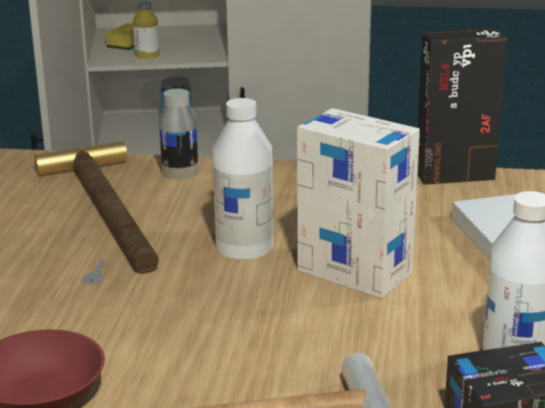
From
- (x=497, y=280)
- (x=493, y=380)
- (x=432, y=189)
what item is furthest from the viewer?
(x=432, y=189)

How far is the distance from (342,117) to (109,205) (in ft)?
0.979

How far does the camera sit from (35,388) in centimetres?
94.8

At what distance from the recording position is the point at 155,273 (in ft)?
3.727

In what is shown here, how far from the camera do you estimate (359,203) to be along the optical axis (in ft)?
3.473

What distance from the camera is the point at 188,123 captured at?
1.322m

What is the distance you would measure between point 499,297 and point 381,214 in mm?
158

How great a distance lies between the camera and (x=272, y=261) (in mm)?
1157

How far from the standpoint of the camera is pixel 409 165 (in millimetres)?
1064

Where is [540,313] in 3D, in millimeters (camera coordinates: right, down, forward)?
(225, 92, 931)

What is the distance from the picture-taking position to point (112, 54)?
8.508ft

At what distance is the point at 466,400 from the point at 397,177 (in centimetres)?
25.6

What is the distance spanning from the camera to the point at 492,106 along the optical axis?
1294 millimetres

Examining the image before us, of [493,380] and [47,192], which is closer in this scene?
[493,380]

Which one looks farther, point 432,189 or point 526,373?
point 432,189

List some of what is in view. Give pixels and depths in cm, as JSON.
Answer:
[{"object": "bottle", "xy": [178, 136], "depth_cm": 132.4}, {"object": "box", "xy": [460, 104], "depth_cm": 128.8}]

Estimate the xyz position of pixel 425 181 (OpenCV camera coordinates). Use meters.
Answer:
(0.183, -0.027, 1.325)

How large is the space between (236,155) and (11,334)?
27.9cm
